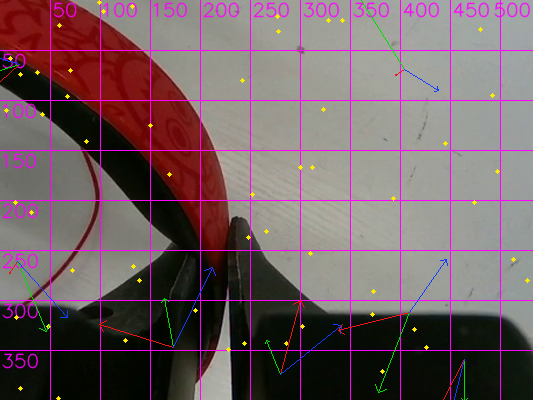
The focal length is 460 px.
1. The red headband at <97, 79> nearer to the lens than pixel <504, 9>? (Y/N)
Y.
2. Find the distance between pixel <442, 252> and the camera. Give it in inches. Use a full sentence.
From the look of it, pixel <442, 252> is 14.3 inches from the camera.
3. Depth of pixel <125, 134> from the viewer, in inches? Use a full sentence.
Looking through the camera, pixel <125, 134> is about 3.6 inches away.
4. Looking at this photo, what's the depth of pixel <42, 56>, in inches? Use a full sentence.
Pixel <42, 56> lies at roughly 3.3 inches from the camera.
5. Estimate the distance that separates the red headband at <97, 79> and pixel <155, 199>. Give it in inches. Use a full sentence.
The Euclidean distance from the red headband at <97, 79> to pixel <155, 199> measures 1.1 inches.
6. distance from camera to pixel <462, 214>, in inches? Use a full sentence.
Relative to the camera, pixel <462, 214> sits at a depth of 14.4 inches.
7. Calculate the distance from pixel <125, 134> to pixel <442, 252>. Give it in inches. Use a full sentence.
The distance separating pixel <125, 134> and pixel <442, 252> is roughly 12.7 inches.
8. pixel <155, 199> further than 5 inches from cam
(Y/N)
N.
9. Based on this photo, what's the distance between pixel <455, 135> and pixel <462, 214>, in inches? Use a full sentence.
distance from pixel <455, 135> to pixel <462, 214> is roughly 2.4 inches
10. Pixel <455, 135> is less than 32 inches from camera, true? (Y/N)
Y.
